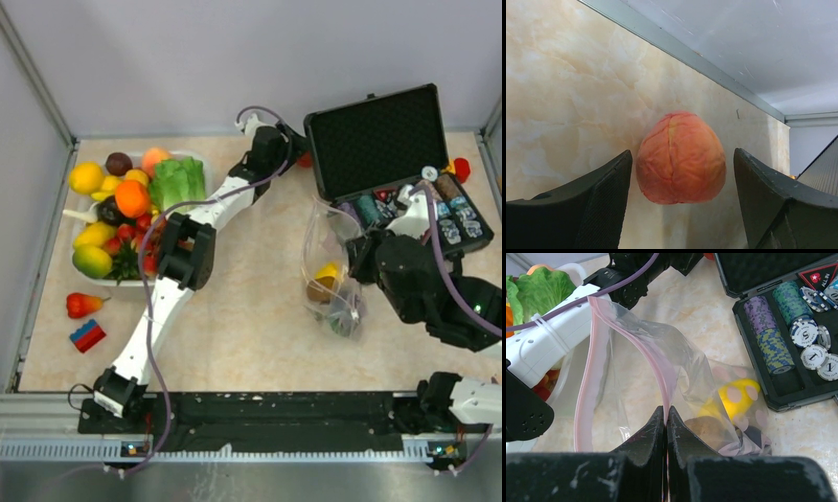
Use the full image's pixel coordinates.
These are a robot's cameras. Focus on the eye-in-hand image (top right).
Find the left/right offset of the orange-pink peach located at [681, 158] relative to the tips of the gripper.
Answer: 0.2 cm to the left
